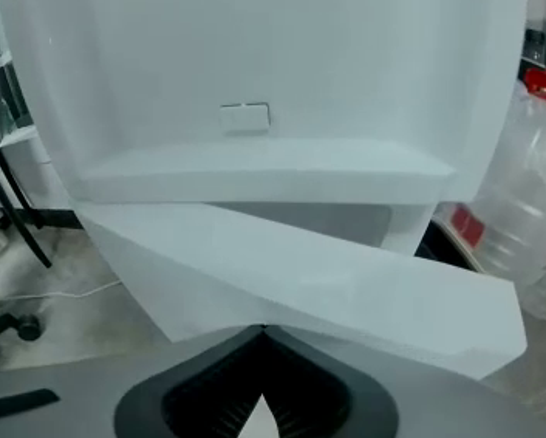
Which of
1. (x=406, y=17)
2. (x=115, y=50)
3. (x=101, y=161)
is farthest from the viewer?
(x=101, y=161)

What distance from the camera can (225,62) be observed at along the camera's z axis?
0.377 ft

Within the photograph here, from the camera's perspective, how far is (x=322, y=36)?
0.101m

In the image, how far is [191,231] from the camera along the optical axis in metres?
0.125

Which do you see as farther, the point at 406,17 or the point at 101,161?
the point at 101,161

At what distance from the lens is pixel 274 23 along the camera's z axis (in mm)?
100

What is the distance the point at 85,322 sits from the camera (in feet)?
1.507

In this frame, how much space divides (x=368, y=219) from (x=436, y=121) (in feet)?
0.334

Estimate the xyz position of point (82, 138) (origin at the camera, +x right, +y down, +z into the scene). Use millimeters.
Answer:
(-134, -57, 131)

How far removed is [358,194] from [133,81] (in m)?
0.155

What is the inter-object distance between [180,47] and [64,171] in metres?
0.120

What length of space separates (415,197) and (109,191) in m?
0.194

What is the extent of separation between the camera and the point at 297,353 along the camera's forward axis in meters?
0.080

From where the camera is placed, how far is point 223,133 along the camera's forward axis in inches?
5.61

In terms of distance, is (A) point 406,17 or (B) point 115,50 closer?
(A) point 406,17

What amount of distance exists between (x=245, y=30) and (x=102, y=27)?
3.66 inches

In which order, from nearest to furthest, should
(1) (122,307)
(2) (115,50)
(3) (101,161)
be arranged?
(2) (115,50), (3) (101,161), (1) (122,307)

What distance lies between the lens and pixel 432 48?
0.306ft

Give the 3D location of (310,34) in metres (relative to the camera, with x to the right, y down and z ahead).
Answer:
(0.020, -0.096, 0.102)

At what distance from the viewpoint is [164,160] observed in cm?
13.8

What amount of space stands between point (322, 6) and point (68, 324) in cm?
75.7

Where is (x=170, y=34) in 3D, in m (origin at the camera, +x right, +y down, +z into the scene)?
(-0.058, -0.105, 0.105)

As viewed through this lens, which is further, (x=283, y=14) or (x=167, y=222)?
(x=167, y=222)
